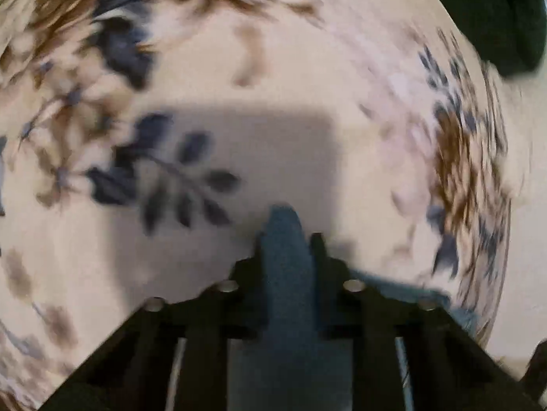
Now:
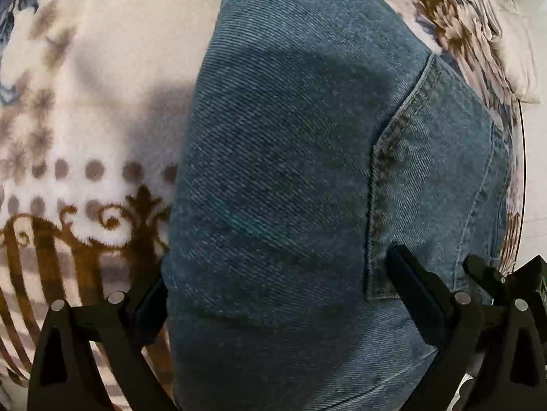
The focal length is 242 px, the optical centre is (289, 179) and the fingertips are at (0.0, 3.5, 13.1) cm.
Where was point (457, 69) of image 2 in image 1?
[454, 254]
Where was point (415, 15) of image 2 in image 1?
[428, 209]
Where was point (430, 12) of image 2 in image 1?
[444, 184]
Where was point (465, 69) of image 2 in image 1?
[462, 240]
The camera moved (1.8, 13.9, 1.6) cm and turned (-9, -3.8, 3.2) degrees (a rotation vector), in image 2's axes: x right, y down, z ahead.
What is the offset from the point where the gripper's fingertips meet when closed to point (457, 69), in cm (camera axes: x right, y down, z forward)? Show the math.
Match in image 1: (454, 254)
Lens distortion: too large to triangulate
Depth ≈ 17.7 cm
Right of the camera ≈ 16.6 cm
Down from the camera ≈ -10.8 cm
Offset = (right, down, depth) - fingertips = (16.6, -10.8, 17.7) - (0.0, 3.5, 13.1) = (16.6, -14.3, 4.6) cm
Would the fingertips close on that exact spot? no
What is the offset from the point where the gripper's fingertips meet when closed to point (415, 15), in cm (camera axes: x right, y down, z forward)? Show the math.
Match in image 1: (428, 209)
Lens distortion: too large to triangulate
Depth ≈ 15.8 cm
Right of the camera ≈ 11.3 cm
Down from the camera ≈ -14.8 cm
Offset = (right, down, depth) - fingertips = (11.3, -14.8, 15.8) - (0.0, 3.5, 13.1) = (11.3, -18.3, 2.7) cm
Would the fingertips close on that exact spot? no
